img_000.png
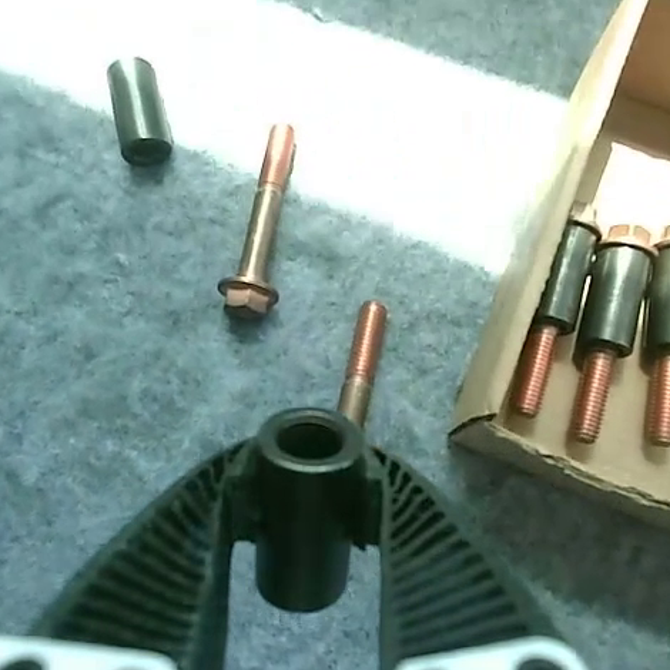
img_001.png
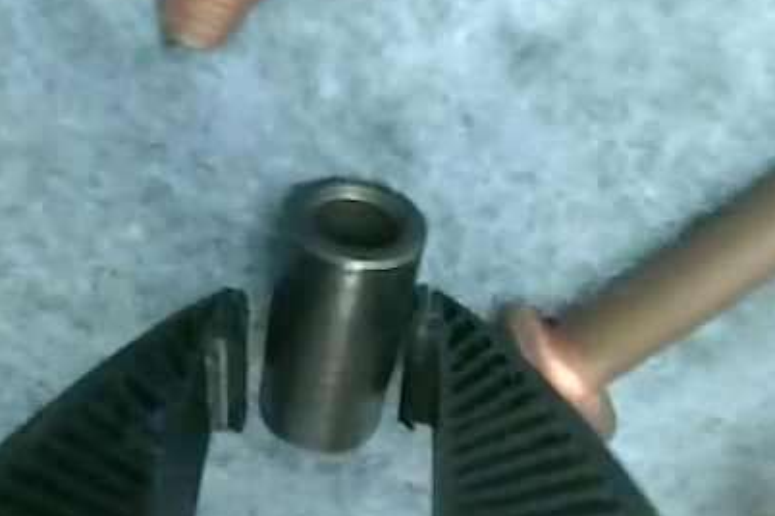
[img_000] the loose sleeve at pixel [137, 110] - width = 1.7 cm
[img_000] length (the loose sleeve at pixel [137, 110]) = 3.8 cm
